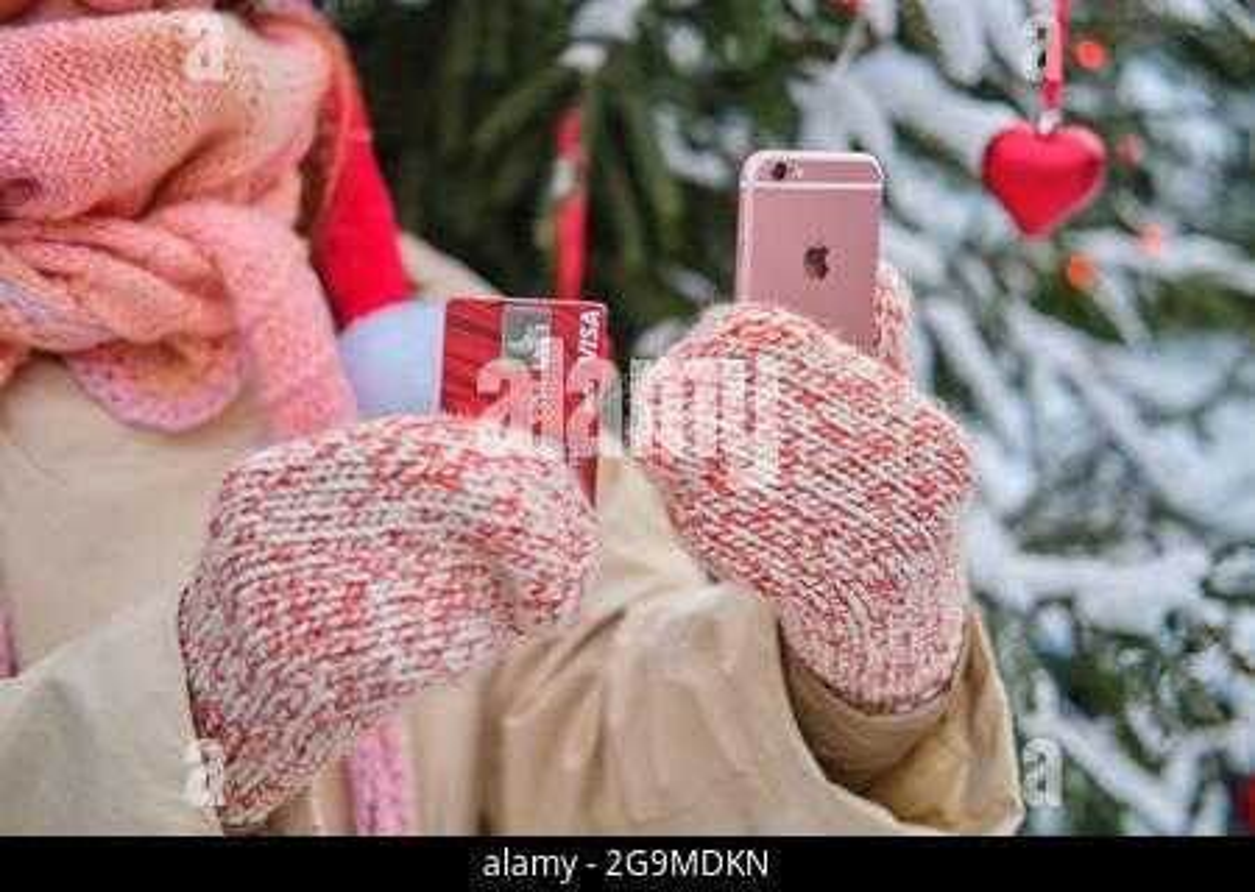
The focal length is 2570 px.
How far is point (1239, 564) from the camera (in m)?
1.43
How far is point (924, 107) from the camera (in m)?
1.50
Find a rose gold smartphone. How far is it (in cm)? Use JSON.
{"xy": [812, 238], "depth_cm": 107.3}
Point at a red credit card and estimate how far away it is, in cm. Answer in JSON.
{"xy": [531, 372], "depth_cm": 103.1}
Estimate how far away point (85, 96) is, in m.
1.13
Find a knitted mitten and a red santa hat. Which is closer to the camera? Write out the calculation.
Knitted mitten: at (818, 491), depth ≈ 103.3 cm
Red santa hat: at (358, 221), depth ≈ 133.1 cm
Depths: 103.3 < 133.1
Answer: knitted mitten
